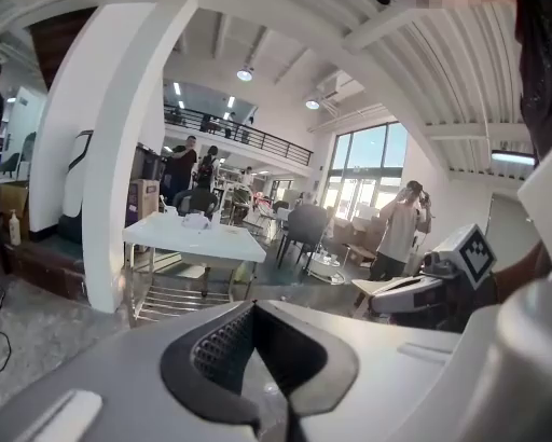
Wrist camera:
Prompt: how far away is the spot at pixel <372, 147> from the spot at pixel <343, 320>
[centimetres]
Response: approx. 695 cm

Prompt: how far away is the spot at pixel <326, 108> from the spot at pixel <126, 147>
[centimetres]
Response: approx. 727 cm

Prompt: how far away is the spot at pixel <285, 222> from the spot at pixel <293, 156>
[centimetres]
Response: approx. 548 cm

Prompt: Which is farther out, the spot at pixel <343, 320> or the spot at pixel <326, 108>?
Response: the spot at pixel <326, 108>

